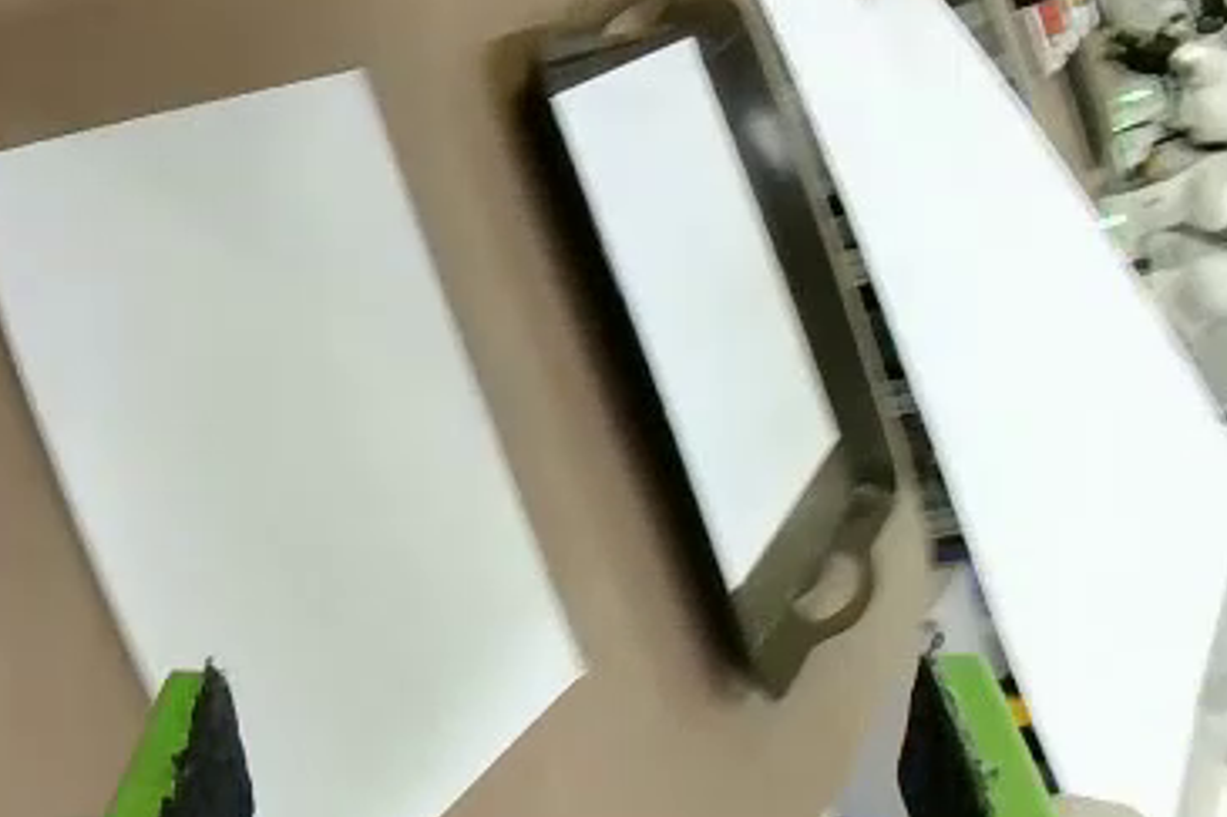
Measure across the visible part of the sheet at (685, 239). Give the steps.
True span ≈ 29.7 cm
Edge pixels: (622, 66), (786, 515)
Span in the image = √((786 − 622)² + (515 − 66)²) = 478 px
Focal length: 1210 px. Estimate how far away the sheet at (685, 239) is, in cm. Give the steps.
Distance = focal length × true span / span in the image = 1210 × 29.7 / 478 = 75.2 cm
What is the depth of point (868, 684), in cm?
82.2
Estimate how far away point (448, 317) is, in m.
0.535
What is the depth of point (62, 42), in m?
0.396
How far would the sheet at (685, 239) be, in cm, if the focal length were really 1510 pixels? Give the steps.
Distance = focal length × true span / span in the image = 1510 × 29.7 / 478 = 93.8 cm
